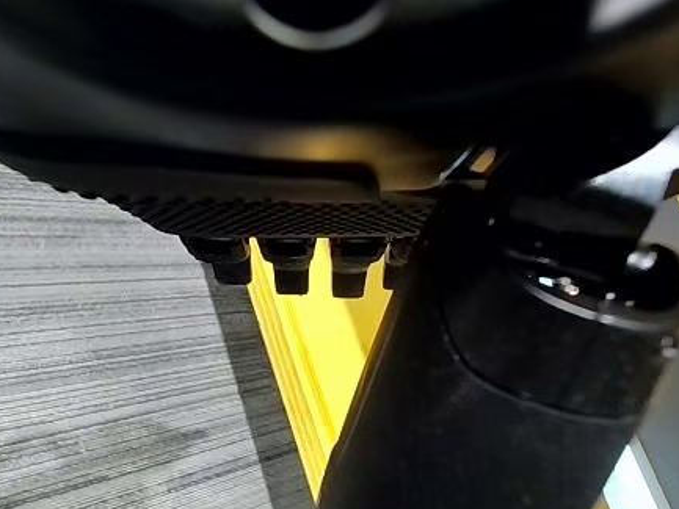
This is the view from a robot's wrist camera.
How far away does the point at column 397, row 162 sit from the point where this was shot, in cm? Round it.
6 centimetres.
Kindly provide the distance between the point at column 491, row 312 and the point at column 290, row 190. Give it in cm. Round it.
3 centimetres.
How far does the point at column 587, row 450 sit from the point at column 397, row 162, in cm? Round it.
5 centimetres.
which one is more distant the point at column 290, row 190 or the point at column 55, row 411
The point at column 55, row 411.
